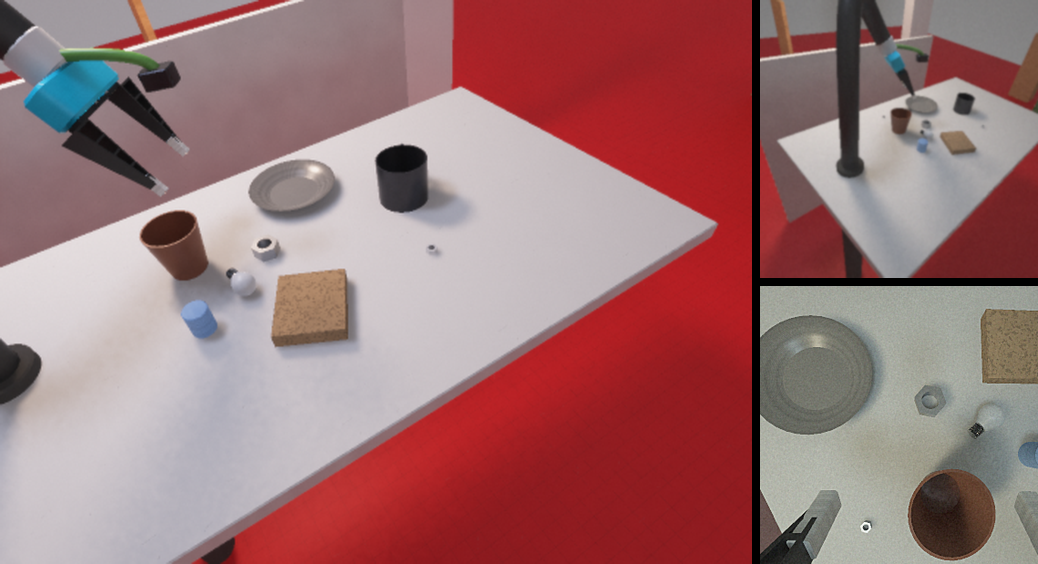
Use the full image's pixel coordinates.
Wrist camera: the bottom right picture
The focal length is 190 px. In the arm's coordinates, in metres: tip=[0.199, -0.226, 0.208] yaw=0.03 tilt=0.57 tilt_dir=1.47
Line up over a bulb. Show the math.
Bulb: at (988, 420)
Where the gripper would land: (918, 467)
Gap right in the picture ≈ 0.091 m
Gap up in the picture ≈ 0.062 m
Picture right, in the arm's axes = (cos(yaw), sin(yaw)) = (cos(0.03), sin(0.03)) = (1.000, 0.030)
Picture up, in the arm's axes = (-sin(yaw), cos(yaw)) = (-0.030, 1.000)
Move = gap right · picture right + gap up · picture up = 0.091 · (1.000, 0.030) + 0.062 · (-0.030, 1.000) = (0.089, 0.065) m
Target = tip + move = (0.199, -0.226) + (0.089, 0.065) = (0.288, -0.161) m
Distance to move = √(0.089² + 0.065²) = 0.110 m
Lined up to begin with (within 0.02 m)? 0.110 ≥ 0.02, so no
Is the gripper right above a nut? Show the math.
Nut: at (934, 394)
Where the gripper would land: (918, 467)
Gap right in the picture ≈ 0.022 m
Gap up in the picture ≈ 0.101 m
Picture right, in the arm's axes = (cos(yaw), sin(yaw)) = (cos(0.03), sin(0.03)) = (1.000, 0.030)
Picture up, in the arm's axes = (-sin(yaw), cos(yaw)) = (-0.030, 1.000)
Move = gap right · picture right + gap up · picture up = 0.022 · (1.000, 0.030) + 0.101 · (-0.030, 1.000) = (0.019, 0.102) m
Target = tip + move = (0.199, -0.226) + (0.019, 0.102) = (0.218, -0.124) m
Distance to move = √(0.019² + 0.102²) = 0.104 m
Lined up (within 0.02 m)? 0.104 ≥ 0.02, so no
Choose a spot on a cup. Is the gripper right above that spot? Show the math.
Cup: at (951, 514)
Where the gripper would land: (918, 467)
Gap right in the picture ≈ 0.044 m
Gap up in the picture ≈ -0.061 m
Picture right, in the arm's axes = (cos(yaw), sin(yaw)) = (cos(0.03), sin(0.03)) = (1.000, 0.030)
Picture up, in the arm's axes = (-sin(yaw), cos(yaw)) = (-0.030, 1.000)
Move = gap right · picture right + gap up · picture up = 0.044 · (1.000, 0.030) + (-0.061) · (-0.030, 1.000) = (0.046, -0.060) m
Target = tip + move = (0.199, -0.226) + (0.046, -0.060) = (0.245, -0.286) m
Distance to move = √(0.046² + (-0.060)²) = 0.076 m
Lined up (within 0.02 m)? 0.076 ≥ 0.02, so no
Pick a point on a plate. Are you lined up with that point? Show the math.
Plate: at (808, 374)
Where the gripper would land: (918, 467)
Gap right in the picture ≈ -0.153 m
Gap up in the picture ≈ 0.130 m
Picture right, in the arm's axes = (cos(yaw), sin(yaw)) = (cos(0.03), sin(0.03)) = (1.000, 0.030)
Picture up, in the arm's axes = (-sin(yaw), cos(yaw)) = (-0.030, 1.000)
Move = gap right · picture right + gap up · picture up = -0.153 · (1.000, 0.030) + 0.130 · (-0.030, 1.000) = (-0.157, 0.125) m
Target = tip + move = (0.199, -0.226) + (-0.157, 0.125) = (0.042, -0.101) m
Distance to move = √((-0.157)² + 0.125²) = 0.201 m
Lined up (within 0.02 m)? 0.201 ≥ 0.02, so no
